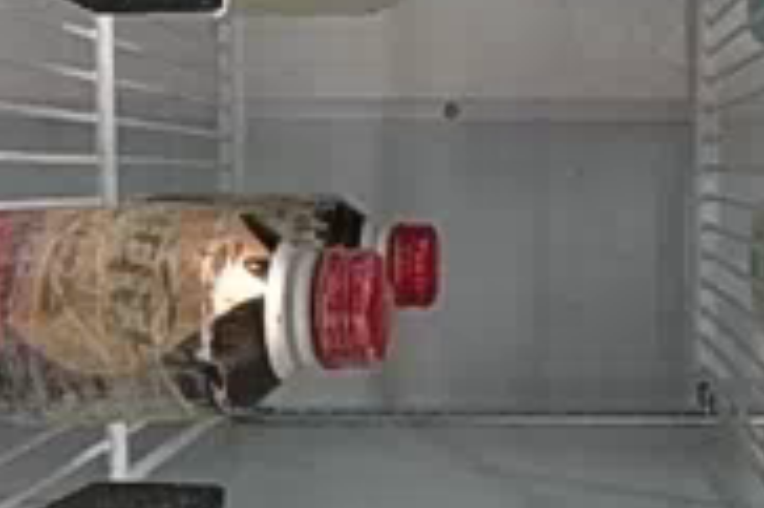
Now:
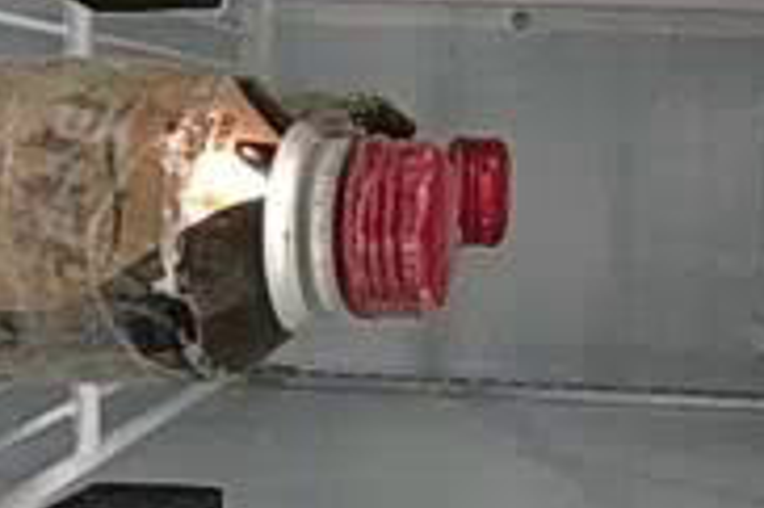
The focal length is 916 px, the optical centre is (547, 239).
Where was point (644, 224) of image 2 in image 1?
[560, 276]
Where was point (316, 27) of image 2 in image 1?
[284, 124]
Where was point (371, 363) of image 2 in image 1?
[338, 400]
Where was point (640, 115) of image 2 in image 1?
[553, 187]
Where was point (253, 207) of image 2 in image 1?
[257, 302]
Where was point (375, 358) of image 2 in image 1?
[347, 398]
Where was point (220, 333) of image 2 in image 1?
[237, 383]
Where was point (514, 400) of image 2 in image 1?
[456, 425]
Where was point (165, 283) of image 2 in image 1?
[203, 353]
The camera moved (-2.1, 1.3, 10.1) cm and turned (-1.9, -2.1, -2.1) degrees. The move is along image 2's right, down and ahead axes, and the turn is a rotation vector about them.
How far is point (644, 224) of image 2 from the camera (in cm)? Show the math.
Same point in image 1: (560, 276)
Lens distortion: small
Without the rotation = (560, 276) rotated by (1.9, 2.1, 2.1) degrees = (593, 247)
Shift in x = 593 - 644 = -51 px
Pixels from centre = 593 - 547 = 46 px
Depth = (focal length * move right - pixels from centre * move ahead) / shift = (916 * (-2.1) - 46 * 10.1) / (-51) = (-1923.6 - 464.6) / (-51) = -2388.2 / (-51) = 46.8 cm
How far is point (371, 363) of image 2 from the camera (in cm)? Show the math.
Same point in image 1: (338, 400)
Lens distortion: small
Without the rotation = (338, 400) rotated by (1.9, 2.1, 2.1) degrees = (369, 361)
Shift in x = 369 - 371 = -2 px, too small to triangulate
Depth by eye ≈ 47.8 cm
